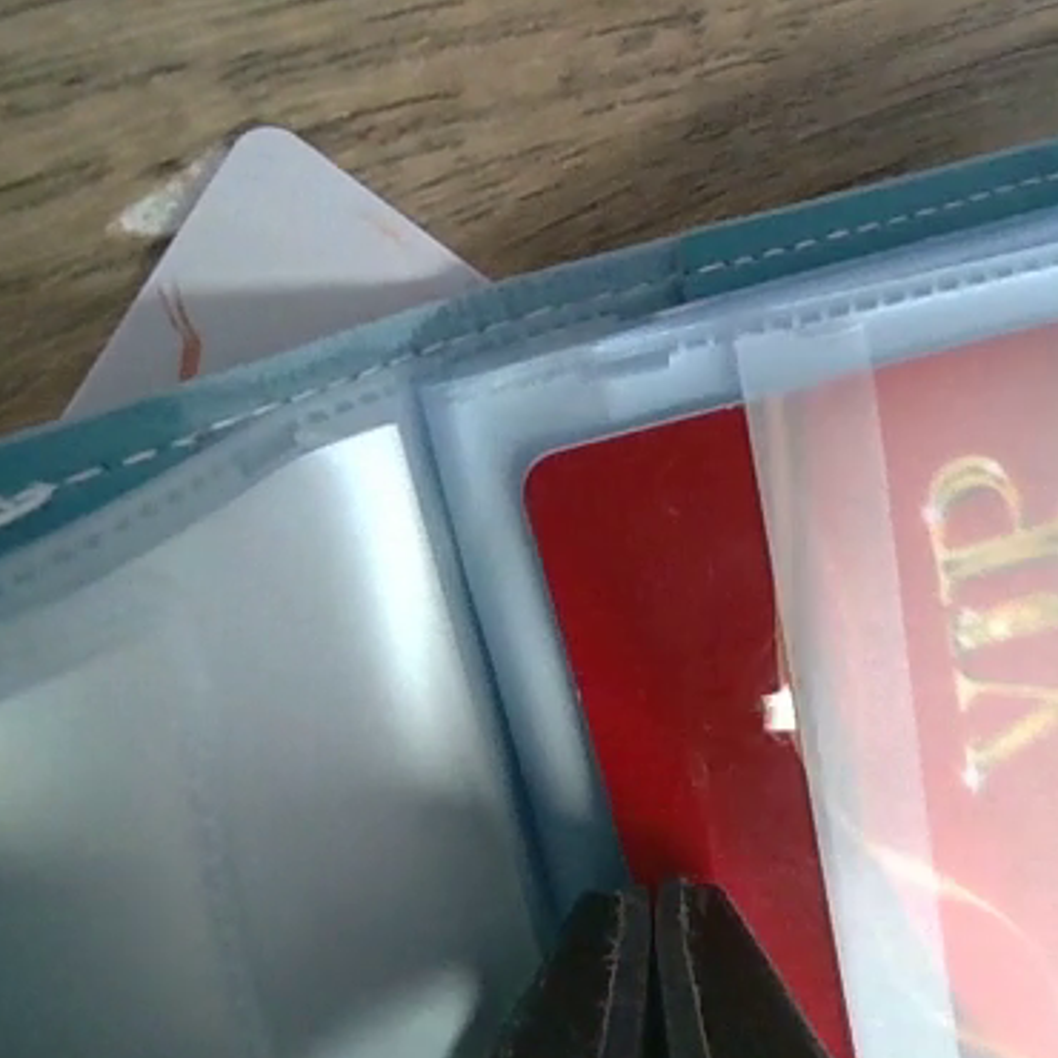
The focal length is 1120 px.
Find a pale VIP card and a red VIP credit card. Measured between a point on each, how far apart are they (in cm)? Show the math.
Pale VIP card: at (287, 255), depth: about 8.0 cm
Red VIP credit card: at (1025, 476), depth: about 8.7 cm
Gap across the image: about 5.7 cm
Depth gap = 8.7 - 8.0 = 0.7 cm
Distance = sqrt(gap across the image^2 + depth gap^2) = sqrt(5.7^2 + 0.7^2) = 5.7 cm
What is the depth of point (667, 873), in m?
0.09
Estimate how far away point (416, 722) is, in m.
0.08
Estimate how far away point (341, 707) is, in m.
0.08
